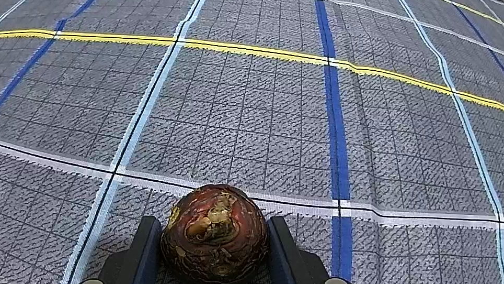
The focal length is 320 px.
open gripper how much for the dark brown wrinkled fruit at (214, 241)? Use mm. Digits only. 36
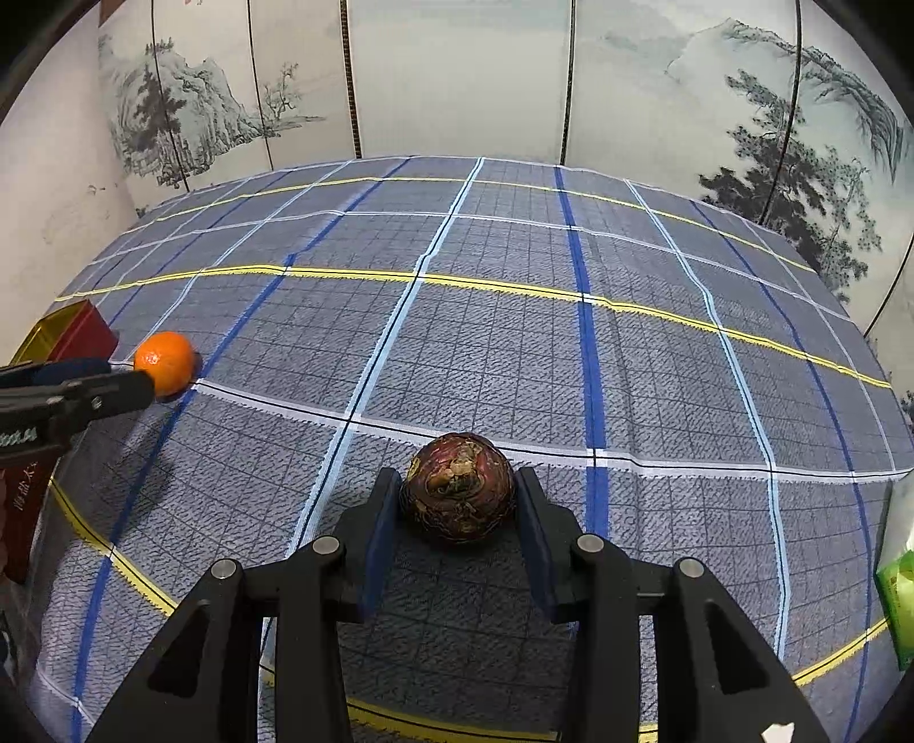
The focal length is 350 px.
open gripper how much for the dark brown mottled round fruit at (458, 488)? Use mm. Digits only. 35
